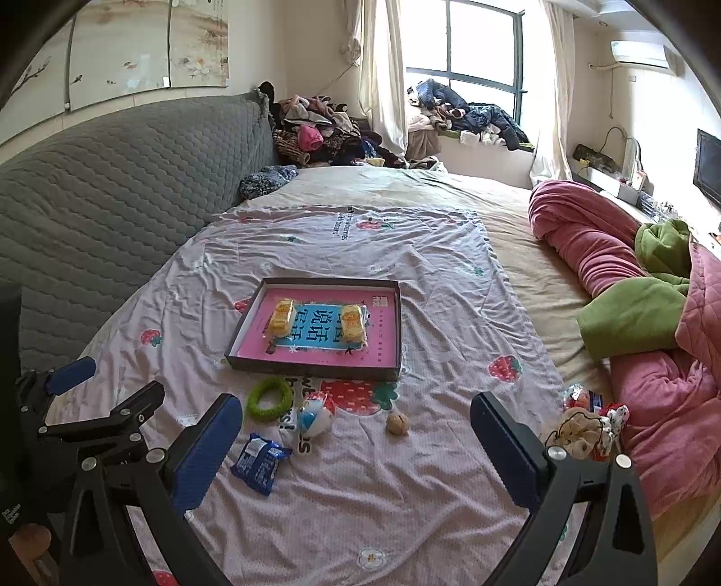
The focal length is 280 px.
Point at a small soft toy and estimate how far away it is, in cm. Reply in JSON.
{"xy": [316, 414], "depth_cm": 33.5}
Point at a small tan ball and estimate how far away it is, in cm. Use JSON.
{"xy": [396, 424], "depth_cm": 35.2}
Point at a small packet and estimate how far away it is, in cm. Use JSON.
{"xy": [259, 460], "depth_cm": 30.7}
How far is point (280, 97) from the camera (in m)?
1.799
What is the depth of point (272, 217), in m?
0.898
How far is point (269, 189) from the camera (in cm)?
121.0
